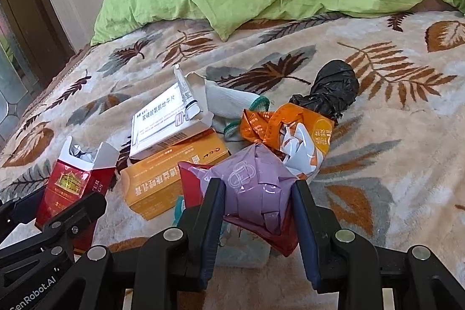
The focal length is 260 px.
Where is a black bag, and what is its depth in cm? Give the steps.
Position in the image: (334, 84)
Endpoints: (315, 80), (350, 106)
Size in pixels = √((350 - 315)² + (106 - 80)²) = 44 px
Physical size ≈ 4.4 cm
Distance from the camera = focal length · physical size / size in pixels = 260 · 4.4 / 44 = 26.0 cm
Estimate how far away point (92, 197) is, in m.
0.142
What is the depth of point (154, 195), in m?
0.200
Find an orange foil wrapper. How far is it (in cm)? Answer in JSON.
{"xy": [290, 130], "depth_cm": 18.5}
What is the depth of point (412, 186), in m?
0.175
